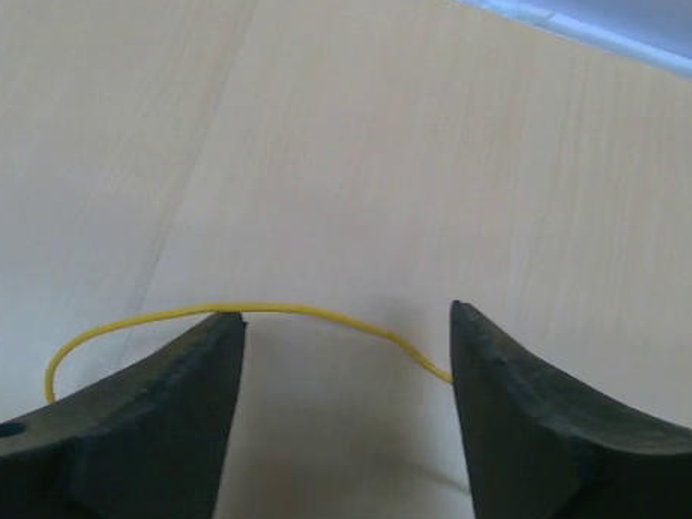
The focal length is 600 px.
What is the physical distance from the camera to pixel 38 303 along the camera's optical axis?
0.16 meters

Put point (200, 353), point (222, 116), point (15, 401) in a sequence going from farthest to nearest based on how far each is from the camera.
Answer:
point (222, 116), point (15, 401), point (200, 353)

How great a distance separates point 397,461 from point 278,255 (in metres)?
0.07

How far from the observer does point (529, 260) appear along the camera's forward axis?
183 mm

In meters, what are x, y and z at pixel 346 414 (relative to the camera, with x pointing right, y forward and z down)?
(0.000, 0.167, 0.043)

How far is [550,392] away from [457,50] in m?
0.14

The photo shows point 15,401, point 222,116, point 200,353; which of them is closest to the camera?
point 200,353

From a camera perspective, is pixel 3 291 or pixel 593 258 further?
pixel 593 258

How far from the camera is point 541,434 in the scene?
7.8 centimetres

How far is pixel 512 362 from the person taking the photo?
102mm

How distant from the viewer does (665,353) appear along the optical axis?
0.597 ft

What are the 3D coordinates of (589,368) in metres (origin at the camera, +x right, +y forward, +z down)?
(0.074, 0.178, 0.033)

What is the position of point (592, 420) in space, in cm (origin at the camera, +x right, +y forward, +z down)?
(3.2, 7.5, 2.1)

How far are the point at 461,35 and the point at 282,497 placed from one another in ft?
0.51

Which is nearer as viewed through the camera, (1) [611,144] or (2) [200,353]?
(2) [200,353]

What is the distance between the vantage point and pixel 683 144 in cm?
19.9

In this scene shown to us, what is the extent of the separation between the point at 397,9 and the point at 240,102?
0.06 meters

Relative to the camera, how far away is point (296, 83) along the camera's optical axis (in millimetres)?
187

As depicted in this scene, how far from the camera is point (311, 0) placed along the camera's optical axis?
0.19 metres

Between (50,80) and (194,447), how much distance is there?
0.12 meters

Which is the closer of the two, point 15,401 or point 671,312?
point 15,401

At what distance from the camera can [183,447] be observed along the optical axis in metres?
0.11

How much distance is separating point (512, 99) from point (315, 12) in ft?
0.23
